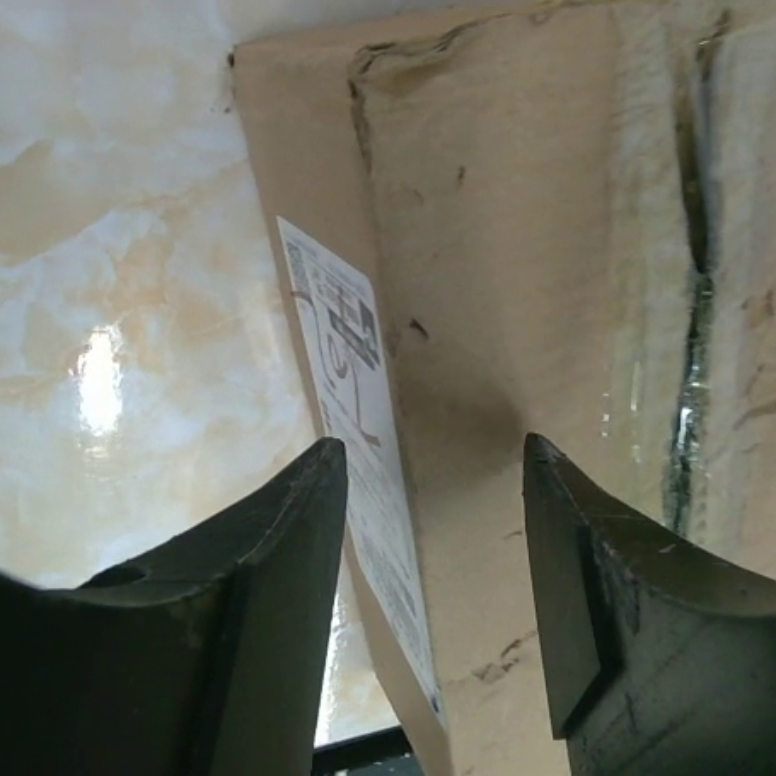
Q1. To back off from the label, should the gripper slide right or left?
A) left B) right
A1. B) right

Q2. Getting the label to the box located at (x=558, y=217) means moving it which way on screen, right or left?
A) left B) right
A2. B) right

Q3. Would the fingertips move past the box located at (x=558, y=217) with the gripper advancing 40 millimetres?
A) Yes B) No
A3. A) Yes

